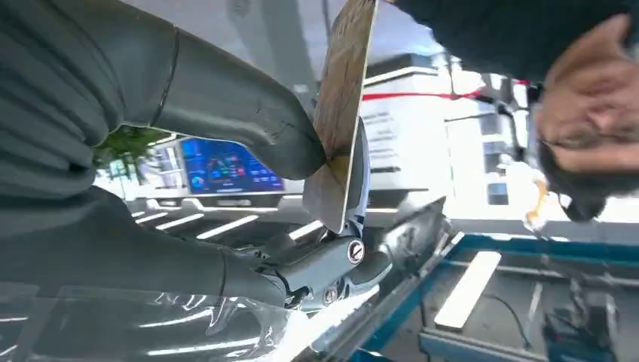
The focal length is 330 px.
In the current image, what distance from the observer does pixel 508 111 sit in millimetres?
1816

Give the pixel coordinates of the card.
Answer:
(343, 121)

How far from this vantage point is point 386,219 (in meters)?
5.507

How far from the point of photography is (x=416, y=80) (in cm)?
520.4

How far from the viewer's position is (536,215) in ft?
5.605

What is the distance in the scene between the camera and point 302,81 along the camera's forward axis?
129.0 centimetres
